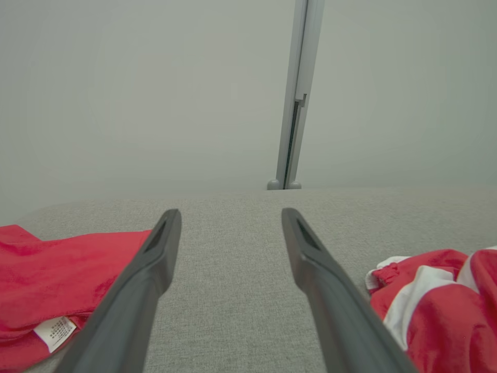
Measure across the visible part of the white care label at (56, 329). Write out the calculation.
Actual span ≈ 2.5 cm
Opposite edges: (43, 340), (69, 320)
Span in pixels = √((69 - 43)² + (340 - 320)²) = 33 px
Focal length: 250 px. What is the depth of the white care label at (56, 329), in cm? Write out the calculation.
Distance = focal length × actual span / span in pixels = 250 × 2.5 / 33 = 18.9 cm
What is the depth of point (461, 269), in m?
0.233
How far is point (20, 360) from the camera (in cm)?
19.0
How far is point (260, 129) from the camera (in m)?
0.738
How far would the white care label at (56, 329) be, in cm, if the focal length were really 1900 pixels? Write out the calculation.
Distance = focal length × actual span / span in pixels = 1900 × 2.5 / 33 = 143.9 cm
